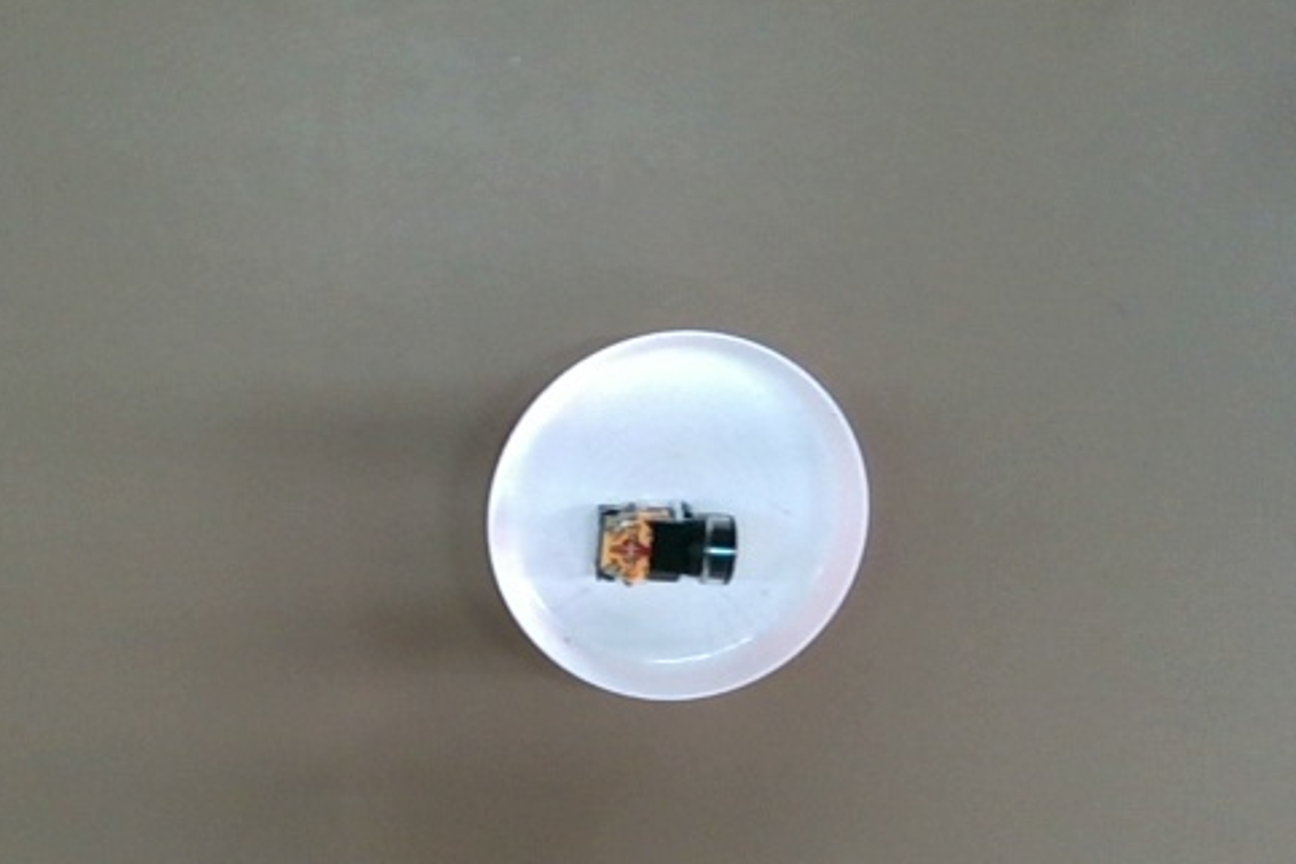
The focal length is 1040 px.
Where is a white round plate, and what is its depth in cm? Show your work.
Location: (693, 417)
Endpoints: (543, 650), (812, 381)
Span in the image = √((812 - 543)² + (650 - 381)²) = 380 px
Actual span ≈ 18.5 cm
Depth = focal length × actual span / span in the image = 1040 × 18.5 / 380 = 50.6 cm
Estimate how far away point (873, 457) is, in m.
0.51
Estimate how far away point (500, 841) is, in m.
0.58
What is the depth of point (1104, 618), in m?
0.54
